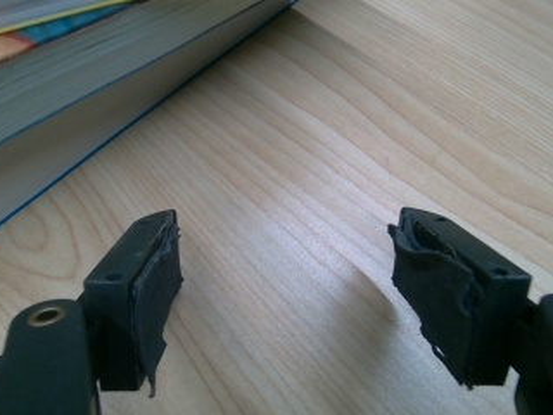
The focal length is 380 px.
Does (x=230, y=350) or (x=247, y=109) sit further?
(x=247, y=109)

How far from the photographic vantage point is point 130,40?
0.304 ft

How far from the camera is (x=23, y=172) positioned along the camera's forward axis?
0.103 meters

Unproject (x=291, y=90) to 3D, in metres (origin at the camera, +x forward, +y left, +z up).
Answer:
(0.151, -0.006, 0.047)

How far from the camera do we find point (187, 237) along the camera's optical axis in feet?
0.373

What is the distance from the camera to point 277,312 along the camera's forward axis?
0.106 metres

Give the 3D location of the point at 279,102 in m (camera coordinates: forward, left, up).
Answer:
(0.147, -0.001, 0.041)

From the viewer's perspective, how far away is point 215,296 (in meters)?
0.106

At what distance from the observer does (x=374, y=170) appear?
0.136 meters

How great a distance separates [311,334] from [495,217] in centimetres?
7.7

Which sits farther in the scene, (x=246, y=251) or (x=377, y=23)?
(x=377, y=23)

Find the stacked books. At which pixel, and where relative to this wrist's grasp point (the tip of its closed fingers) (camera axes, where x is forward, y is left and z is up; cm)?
(21,111), offset (-2.9, 6.2, 3.1)

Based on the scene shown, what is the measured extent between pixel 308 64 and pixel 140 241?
11.5 centimetres

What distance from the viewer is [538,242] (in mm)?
128

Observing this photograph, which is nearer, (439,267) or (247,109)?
(439,267)

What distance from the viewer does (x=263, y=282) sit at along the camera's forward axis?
0.110 metres

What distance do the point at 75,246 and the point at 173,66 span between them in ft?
0.222
